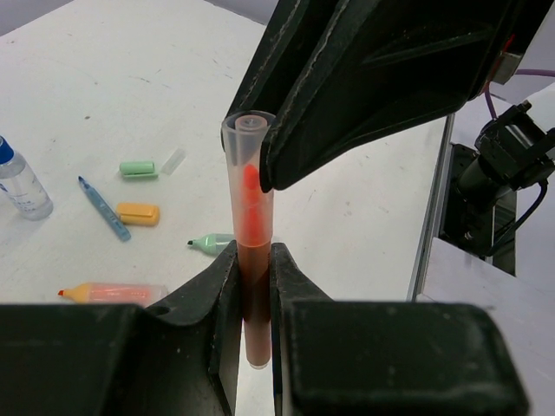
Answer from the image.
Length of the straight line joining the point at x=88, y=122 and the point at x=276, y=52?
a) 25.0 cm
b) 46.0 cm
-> b
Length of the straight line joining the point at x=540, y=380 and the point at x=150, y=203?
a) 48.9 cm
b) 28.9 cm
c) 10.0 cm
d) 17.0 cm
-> a
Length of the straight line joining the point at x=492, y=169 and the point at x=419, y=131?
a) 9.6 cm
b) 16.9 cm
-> b
